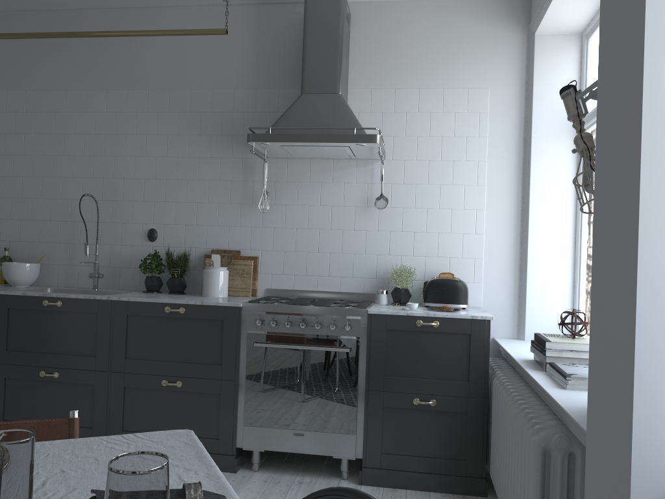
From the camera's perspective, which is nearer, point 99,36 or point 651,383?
point 651,383

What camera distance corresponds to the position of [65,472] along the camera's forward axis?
127 centimetres

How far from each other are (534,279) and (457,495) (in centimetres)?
144

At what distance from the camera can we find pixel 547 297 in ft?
12.4

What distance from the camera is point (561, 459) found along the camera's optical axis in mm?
2175

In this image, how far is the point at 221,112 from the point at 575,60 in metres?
2.46

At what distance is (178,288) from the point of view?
4.07 meters

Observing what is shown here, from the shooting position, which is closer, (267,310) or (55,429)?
(55,429)

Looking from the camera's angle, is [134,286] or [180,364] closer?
[180,364]

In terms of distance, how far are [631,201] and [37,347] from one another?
3.63m

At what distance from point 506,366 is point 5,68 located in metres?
4.29

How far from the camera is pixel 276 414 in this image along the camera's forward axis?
3.49 m

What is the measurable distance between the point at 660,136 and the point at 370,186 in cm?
276

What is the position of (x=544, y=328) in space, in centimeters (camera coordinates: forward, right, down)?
(378, 139, 52)

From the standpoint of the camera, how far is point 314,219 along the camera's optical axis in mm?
4102

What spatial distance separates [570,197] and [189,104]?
2755 millimetres

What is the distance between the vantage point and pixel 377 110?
13.3ft

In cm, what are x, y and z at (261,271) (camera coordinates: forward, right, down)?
(415, -51, 16)

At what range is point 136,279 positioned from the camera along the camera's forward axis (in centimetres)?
429

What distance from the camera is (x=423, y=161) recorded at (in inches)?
157

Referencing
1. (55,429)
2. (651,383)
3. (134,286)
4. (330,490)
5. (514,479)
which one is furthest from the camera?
(134,286)

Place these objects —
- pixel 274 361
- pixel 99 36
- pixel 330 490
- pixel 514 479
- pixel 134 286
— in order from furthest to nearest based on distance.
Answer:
pixel 134 286 > pixel 99 36 > pixel 274 361 > pixel 514 479 > pixel 330 490

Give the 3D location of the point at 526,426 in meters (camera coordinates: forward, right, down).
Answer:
(2.35, 0.80, 0.72)
